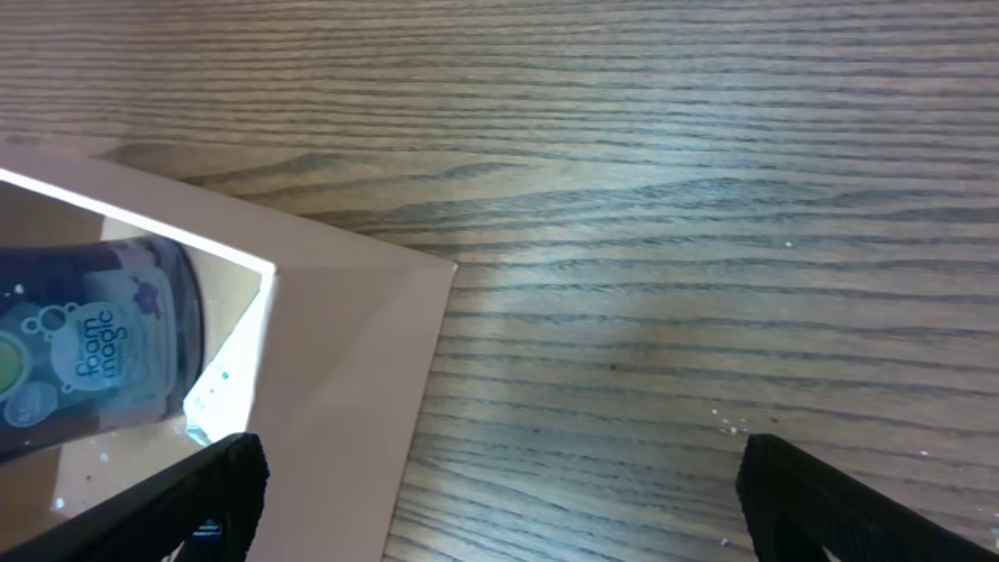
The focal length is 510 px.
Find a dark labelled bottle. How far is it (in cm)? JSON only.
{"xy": [102, 337], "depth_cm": 19.1}
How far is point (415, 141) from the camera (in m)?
0.205
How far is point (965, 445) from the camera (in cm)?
15.7
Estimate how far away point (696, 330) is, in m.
0.178
